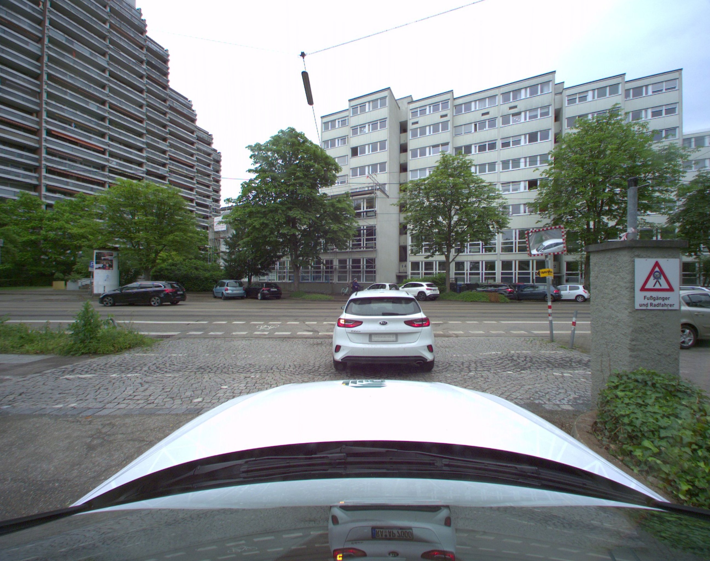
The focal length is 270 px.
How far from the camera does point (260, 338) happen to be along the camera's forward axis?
798cm

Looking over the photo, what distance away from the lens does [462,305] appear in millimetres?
18052

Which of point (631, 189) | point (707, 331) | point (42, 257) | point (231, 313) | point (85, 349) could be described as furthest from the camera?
point (42, 257)

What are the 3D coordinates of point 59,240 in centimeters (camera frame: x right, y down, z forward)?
(-3861, -494, 3415)

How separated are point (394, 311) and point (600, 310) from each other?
2576 mm

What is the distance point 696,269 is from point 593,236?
20991 millimetres

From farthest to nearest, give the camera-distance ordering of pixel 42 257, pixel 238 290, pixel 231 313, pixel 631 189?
pixel 42 257
pixel 238 290
pixel 231 313
pixel 631 189

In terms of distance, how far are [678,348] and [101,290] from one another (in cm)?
3313

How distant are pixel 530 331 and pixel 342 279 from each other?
24770 millimetres

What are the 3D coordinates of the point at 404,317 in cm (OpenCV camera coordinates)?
(73, 62, 434)

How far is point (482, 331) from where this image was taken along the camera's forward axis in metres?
8.78

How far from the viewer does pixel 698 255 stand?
26817 millimetres

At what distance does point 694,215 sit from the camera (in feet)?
77.7

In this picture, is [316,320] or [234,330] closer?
[234,330]

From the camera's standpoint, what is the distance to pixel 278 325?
9678 millimetres

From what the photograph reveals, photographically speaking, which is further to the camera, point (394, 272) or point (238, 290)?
point (394, 272)

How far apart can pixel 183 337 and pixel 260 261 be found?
18.2 metres

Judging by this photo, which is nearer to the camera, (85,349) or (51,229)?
(85,349)

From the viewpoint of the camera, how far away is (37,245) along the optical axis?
117ft

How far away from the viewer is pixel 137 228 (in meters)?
22.8

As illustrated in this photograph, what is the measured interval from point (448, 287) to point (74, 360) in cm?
2302

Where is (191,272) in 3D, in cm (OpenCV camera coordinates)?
(-1756, -66, 2770)

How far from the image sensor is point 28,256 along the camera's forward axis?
106 ft
